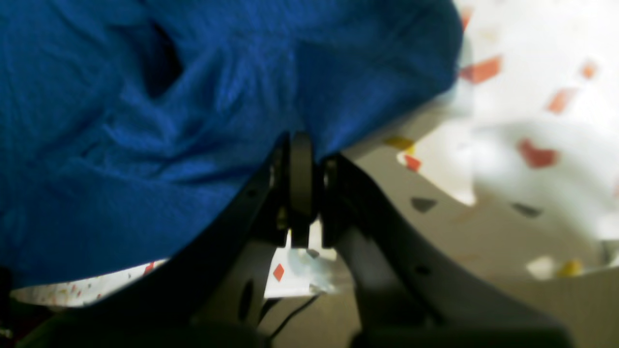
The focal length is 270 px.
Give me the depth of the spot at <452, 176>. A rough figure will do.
11 centimeters
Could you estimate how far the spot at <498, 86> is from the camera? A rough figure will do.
10 centimeters
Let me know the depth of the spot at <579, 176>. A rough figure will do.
9 centimeters
